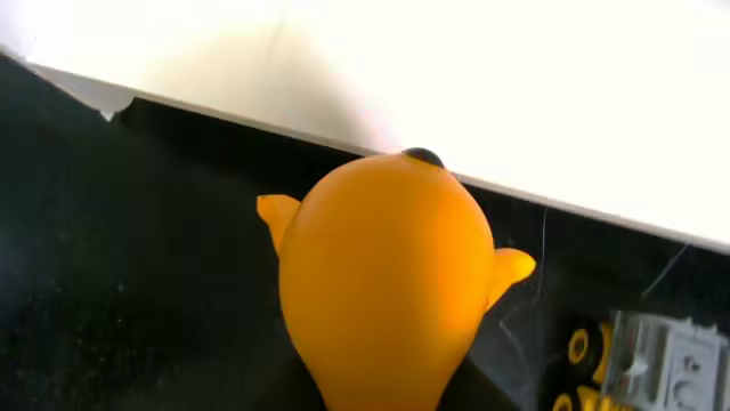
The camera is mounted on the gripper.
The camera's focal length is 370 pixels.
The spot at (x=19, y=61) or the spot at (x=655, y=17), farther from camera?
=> The spot at (x=19, y=61).
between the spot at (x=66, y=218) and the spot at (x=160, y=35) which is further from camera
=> The spot at (x=66, y=218).
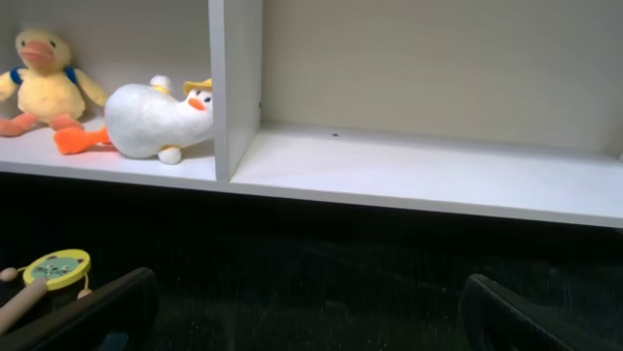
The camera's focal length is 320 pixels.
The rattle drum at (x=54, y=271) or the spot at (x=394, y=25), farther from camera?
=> The spot at (x=394, y=25).
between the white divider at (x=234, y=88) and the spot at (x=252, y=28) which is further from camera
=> The spot at (x=252, y=28).
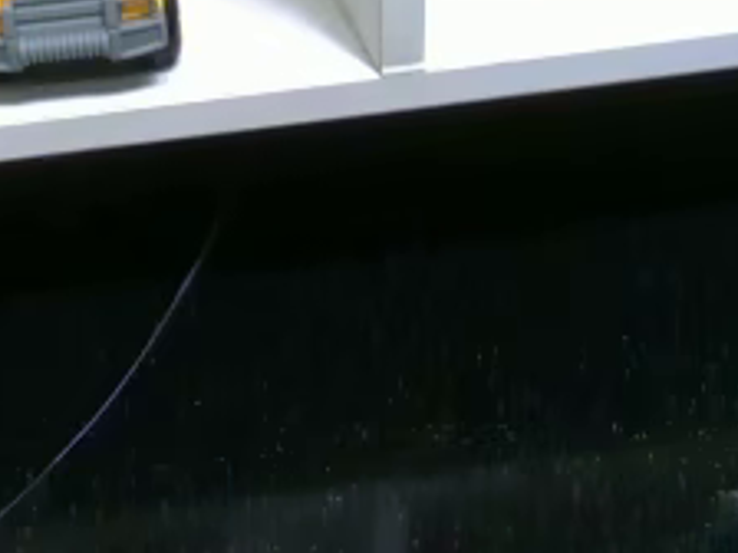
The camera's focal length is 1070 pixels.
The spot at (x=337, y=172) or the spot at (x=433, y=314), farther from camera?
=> The spot at (x=337, y=172).
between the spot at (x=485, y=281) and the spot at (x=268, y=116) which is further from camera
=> The spot at (x=485, y=281).
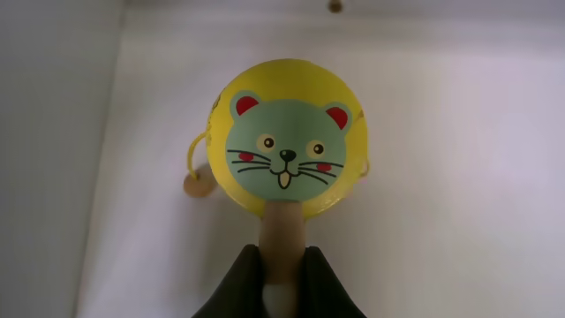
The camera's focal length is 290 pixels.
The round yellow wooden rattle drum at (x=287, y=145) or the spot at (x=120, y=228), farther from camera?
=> The spot at (x=120, y=228).
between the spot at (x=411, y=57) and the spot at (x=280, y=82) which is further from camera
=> The spot at (x=411, y=57).
